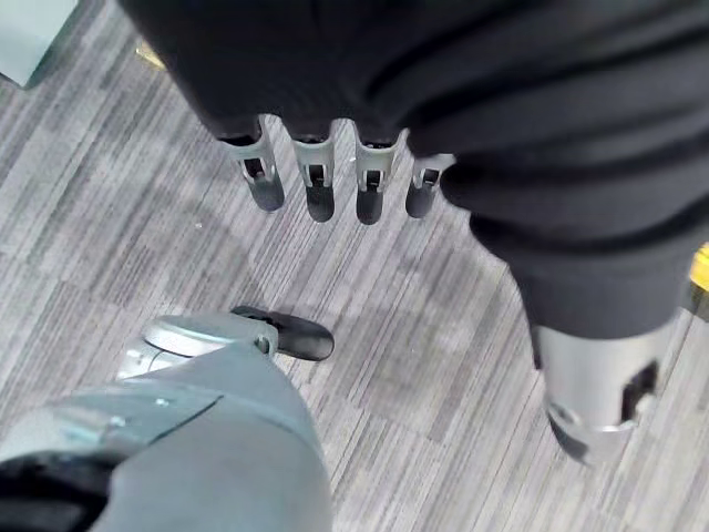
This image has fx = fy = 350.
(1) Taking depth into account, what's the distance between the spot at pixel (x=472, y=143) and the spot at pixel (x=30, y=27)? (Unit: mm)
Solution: Close to 827mm.
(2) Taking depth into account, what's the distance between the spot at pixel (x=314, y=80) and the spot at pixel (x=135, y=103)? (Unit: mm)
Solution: Close to 664mm.
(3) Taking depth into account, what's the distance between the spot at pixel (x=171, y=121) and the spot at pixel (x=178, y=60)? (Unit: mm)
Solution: Close to 617mm.
